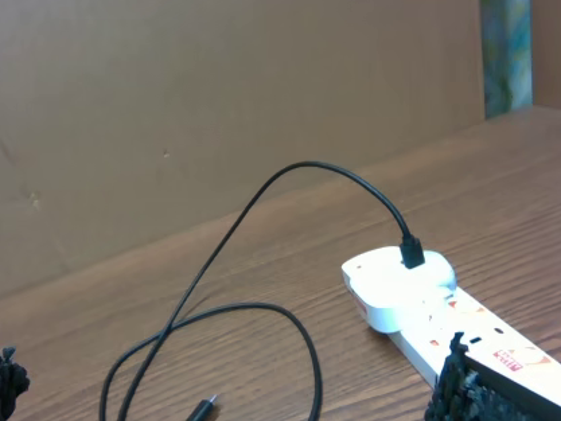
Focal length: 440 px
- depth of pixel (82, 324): 47 centimetres
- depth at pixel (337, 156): 66 centimetres
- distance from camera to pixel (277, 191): 65 centimetres
